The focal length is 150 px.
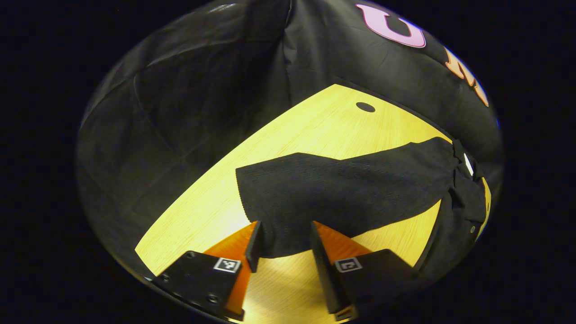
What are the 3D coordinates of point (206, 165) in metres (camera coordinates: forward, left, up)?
(0.434, 0.278, -0.006)

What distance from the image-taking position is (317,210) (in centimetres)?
13.9

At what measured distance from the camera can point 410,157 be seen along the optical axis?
183 millimetres

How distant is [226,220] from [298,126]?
0.20 m

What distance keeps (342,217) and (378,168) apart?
0.09 meters

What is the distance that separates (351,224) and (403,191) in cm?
9.7

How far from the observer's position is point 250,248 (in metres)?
0.08

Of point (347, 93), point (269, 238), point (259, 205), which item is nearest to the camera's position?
point (269, 238)

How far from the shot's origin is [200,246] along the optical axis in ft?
0.35

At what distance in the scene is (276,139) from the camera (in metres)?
0.21

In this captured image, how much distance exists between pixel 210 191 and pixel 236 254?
11.3 cm

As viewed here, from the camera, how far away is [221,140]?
1.470 feet

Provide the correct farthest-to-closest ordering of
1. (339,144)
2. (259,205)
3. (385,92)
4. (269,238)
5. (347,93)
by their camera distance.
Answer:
(385,92) → (347,93) → (339,144) → (259,205) → (269,238)

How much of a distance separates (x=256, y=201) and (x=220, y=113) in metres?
0.38

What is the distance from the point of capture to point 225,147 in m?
0.48

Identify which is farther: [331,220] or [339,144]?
[339,144]

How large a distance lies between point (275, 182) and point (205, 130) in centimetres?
34.7

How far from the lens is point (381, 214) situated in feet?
0.42

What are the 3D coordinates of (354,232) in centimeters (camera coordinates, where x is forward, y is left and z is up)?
(12.0, -6.9, -8.0)

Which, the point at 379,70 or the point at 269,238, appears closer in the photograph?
the point at 269,238

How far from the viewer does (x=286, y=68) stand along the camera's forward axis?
0.53 m

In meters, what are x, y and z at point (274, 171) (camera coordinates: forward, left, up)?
(0.175, 0.016, -0.011)
